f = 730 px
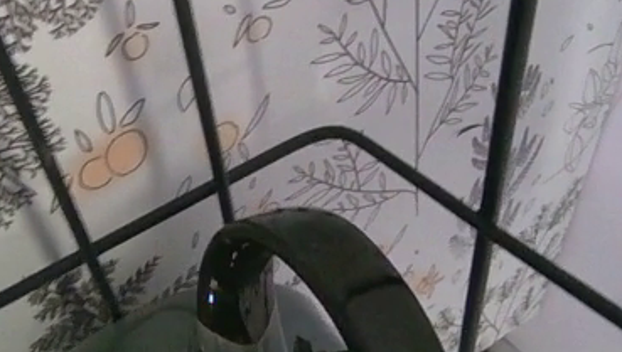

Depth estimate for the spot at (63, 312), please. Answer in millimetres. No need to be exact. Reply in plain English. Around 162 millimetres.
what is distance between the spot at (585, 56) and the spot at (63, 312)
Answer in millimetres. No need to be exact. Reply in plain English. Roughly 175 millimetres in a straight line.
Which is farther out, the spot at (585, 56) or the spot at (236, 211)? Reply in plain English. Farther: the spot at (585, 56)
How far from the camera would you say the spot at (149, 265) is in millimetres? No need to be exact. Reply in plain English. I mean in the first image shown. 170 millimetres.
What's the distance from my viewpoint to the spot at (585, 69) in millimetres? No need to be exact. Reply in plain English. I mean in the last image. The camera is 247 millimetres from the spot at (585, 69).
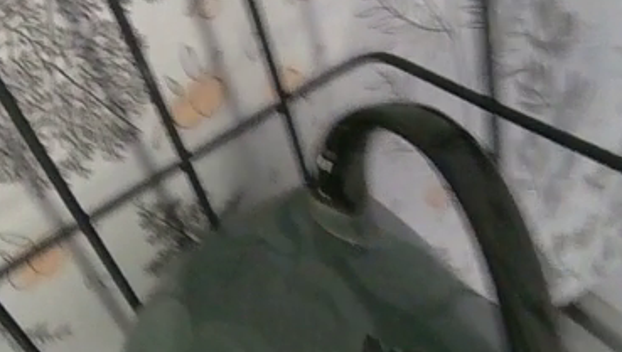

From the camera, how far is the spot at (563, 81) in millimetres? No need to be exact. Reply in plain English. 273 millimetres from the camera.
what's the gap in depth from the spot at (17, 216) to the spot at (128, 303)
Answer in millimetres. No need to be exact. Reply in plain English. Approximately 36 millimetres.
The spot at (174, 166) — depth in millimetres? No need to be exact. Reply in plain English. Approximately 192 millimetres.
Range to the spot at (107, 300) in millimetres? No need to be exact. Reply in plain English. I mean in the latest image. I'd say 202 millimetres.
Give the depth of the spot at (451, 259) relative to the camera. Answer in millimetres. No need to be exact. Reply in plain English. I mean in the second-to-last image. Roughly 269 millimetres.
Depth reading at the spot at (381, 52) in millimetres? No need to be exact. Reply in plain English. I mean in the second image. I'd say 214 millimetres.
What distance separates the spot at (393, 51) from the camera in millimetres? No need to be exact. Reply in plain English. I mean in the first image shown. 181 millimetres, roughly.
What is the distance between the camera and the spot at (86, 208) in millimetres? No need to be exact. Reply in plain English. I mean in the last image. That's 181 millimetres.
